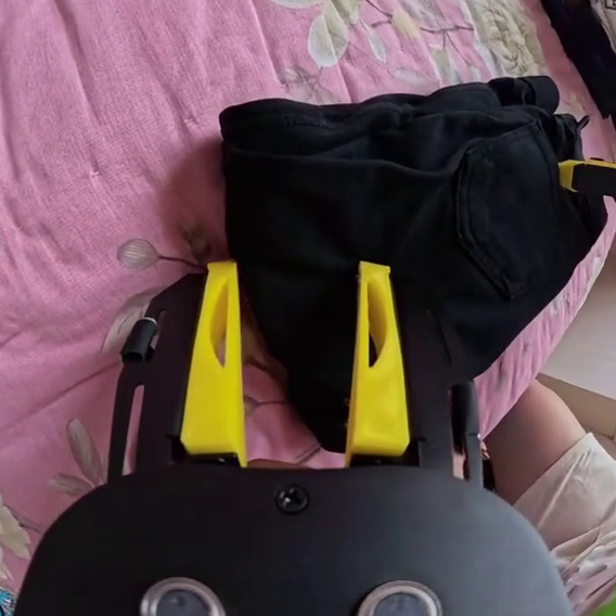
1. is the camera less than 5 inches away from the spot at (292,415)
No
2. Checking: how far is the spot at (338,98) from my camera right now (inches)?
6.2 inches
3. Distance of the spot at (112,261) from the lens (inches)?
5.1 inches
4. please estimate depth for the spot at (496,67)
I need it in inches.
8.4 inches
